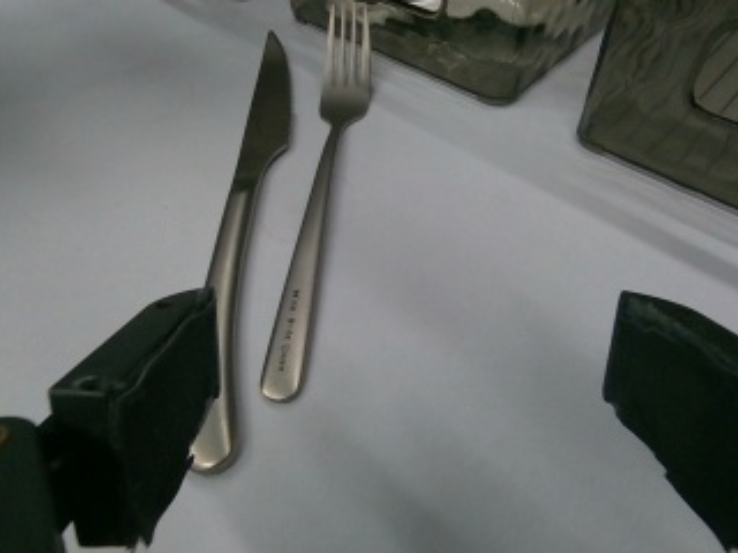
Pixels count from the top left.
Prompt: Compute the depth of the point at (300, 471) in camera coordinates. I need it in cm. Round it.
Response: 14 cm

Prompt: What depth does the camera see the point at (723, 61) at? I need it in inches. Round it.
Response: 9 in

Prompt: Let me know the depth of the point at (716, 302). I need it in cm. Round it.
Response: 16 cm

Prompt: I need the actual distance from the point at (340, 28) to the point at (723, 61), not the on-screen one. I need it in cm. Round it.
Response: 18 cm

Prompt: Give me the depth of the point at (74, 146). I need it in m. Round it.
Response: 0.24 m

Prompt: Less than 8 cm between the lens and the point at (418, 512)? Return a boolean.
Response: false

